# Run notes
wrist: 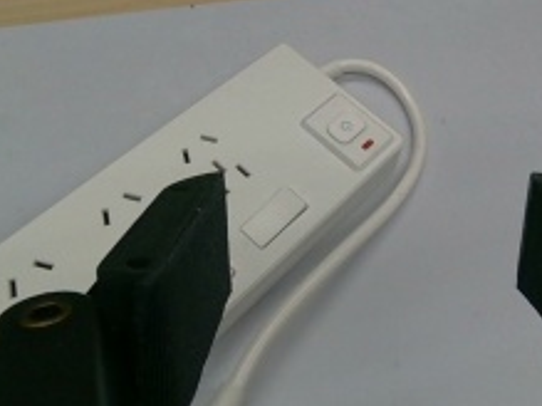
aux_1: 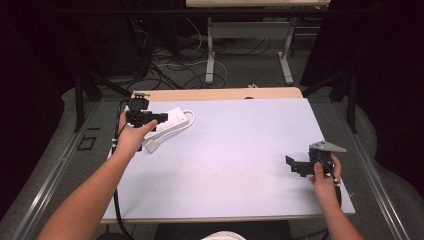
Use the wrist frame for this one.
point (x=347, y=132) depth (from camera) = 254 millimeters
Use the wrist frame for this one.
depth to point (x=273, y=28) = 315 millimeters
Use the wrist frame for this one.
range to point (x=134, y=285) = 75 millimeters
